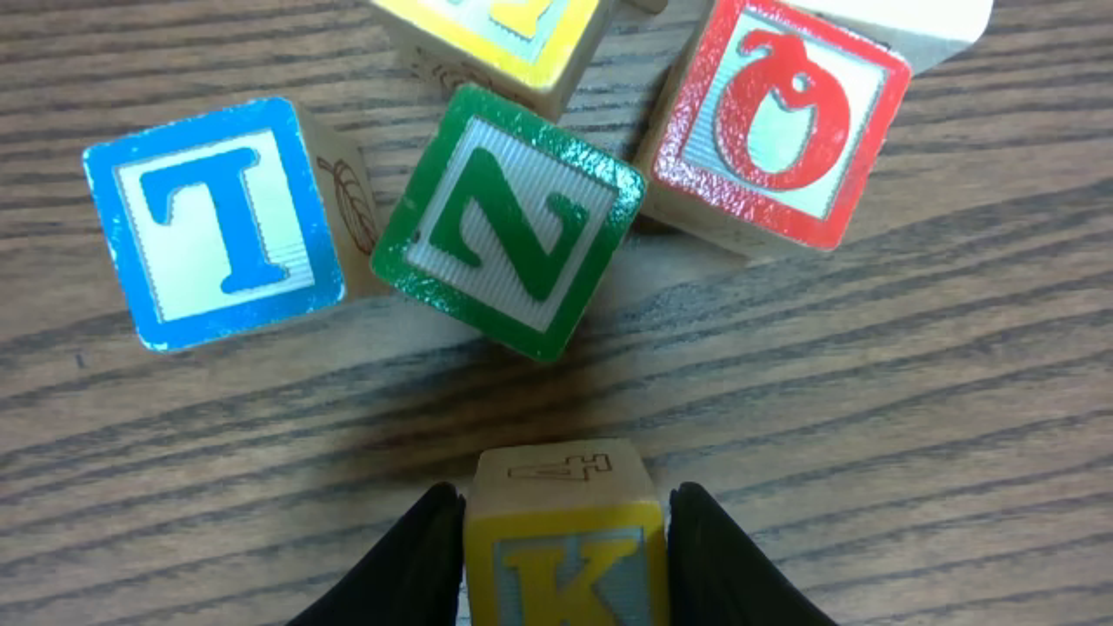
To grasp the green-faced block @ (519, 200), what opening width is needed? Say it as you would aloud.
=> three centimetres
